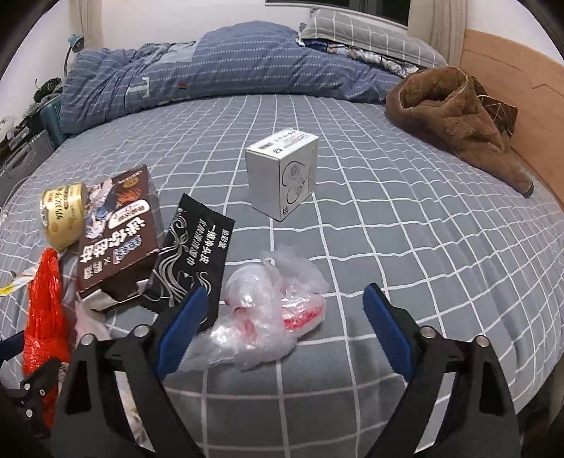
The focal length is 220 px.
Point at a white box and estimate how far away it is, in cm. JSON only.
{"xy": [282, 172], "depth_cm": 18.2}
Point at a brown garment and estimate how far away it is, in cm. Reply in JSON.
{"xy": [451, 116], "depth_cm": 34.4}
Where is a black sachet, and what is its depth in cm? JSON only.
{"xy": [194, 257], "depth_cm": 16.3}
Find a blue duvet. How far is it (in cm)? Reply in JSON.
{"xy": [212, 70], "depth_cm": 55.1}
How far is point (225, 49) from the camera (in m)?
0.523
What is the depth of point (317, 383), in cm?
11.3
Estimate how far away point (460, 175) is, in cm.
30.7
